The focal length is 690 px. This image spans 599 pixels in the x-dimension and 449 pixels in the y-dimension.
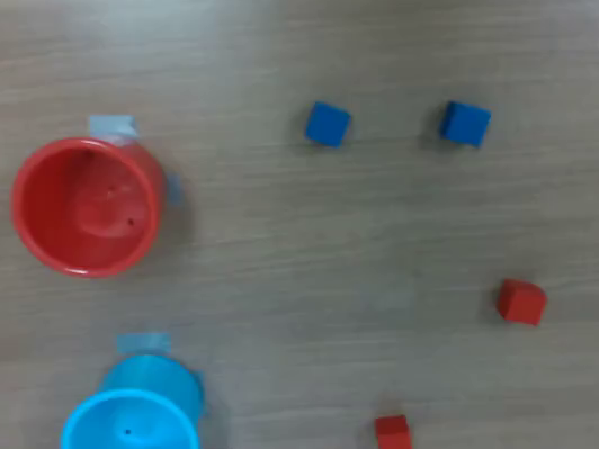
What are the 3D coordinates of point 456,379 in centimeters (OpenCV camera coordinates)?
(12.9, 12.8, 56.9)

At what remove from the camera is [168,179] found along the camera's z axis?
520mm

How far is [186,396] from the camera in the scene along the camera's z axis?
0.520m

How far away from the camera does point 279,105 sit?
50.5cm

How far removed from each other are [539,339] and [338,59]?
276mm

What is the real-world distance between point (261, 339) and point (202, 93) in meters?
0.201

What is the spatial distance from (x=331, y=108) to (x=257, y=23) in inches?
3.20

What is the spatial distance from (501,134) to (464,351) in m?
0.177

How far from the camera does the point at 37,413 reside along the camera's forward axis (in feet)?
1.880

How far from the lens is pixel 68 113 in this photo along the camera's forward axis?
1.658 ft

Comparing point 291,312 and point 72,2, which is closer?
point 72,2

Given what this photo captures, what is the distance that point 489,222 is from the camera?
0.532 m

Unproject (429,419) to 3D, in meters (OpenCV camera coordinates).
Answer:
(0.109, 0.163, 0.579)

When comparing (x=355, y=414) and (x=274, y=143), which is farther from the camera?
(x=355, y=414)

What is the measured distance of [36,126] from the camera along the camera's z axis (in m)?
0.508

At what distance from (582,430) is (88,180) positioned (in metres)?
0.450

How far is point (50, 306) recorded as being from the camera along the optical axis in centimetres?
54.7

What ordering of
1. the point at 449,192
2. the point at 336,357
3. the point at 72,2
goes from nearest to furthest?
the point at 72,2, the point at 449,192, the point at 336,357

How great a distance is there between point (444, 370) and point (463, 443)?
0.071 meters

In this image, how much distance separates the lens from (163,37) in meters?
0.492

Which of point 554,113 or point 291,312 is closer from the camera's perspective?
point 554,113

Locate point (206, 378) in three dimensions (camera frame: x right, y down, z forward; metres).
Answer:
(-0.077, 0.128, 0.566)

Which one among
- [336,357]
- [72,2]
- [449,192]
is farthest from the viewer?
[336,357]
